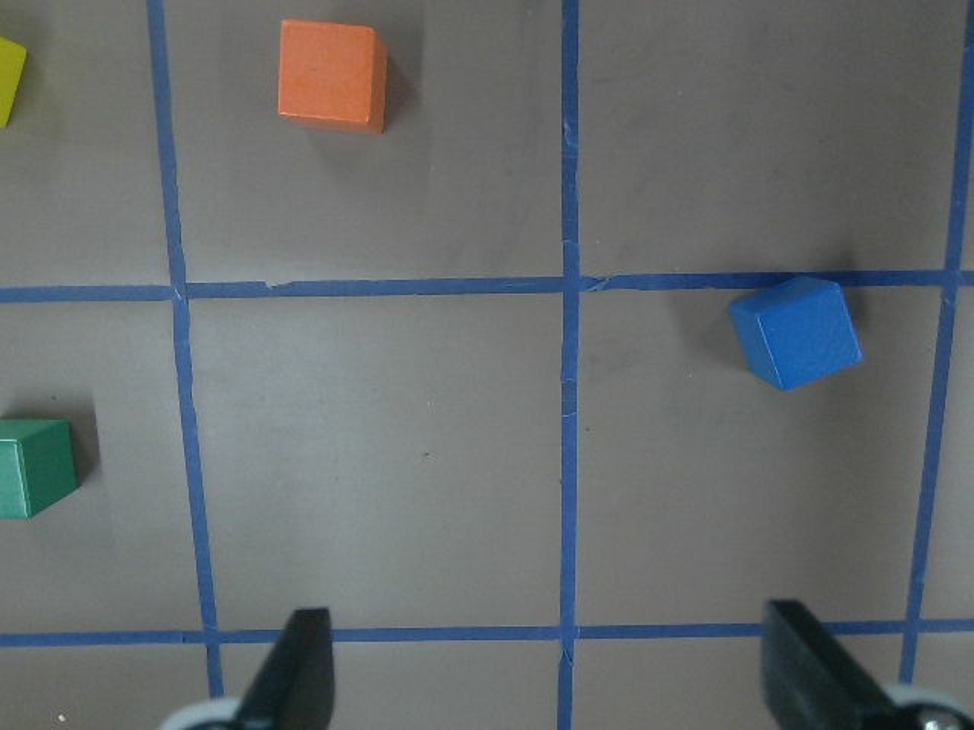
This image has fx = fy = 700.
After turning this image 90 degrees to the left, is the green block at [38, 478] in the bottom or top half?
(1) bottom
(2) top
1
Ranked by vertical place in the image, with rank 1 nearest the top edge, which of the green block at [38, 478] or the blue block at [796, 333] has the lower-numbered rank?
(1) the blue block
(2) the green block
1
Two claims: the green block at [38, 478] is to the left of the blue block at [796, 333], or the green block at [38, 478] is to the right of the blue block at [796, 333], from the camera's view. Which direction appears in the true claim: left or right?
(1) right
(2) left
2
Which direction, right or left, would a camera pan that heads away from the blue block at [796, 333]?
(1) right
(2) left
2
